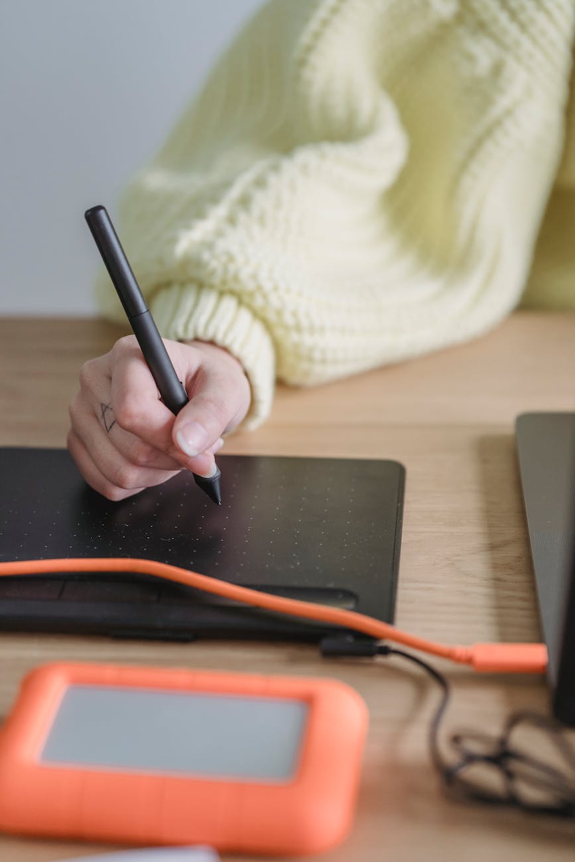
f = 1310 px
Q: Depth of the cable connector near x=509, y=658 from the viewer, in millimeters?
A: 507 mm
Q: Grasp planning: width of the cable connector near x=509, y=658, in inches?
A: 0.4 in
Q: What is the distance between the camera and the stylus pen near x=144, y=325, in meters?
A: 0.586 m
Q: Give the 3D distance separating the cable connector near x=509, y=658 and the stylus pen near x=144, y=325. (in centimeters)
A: 21.7 cm
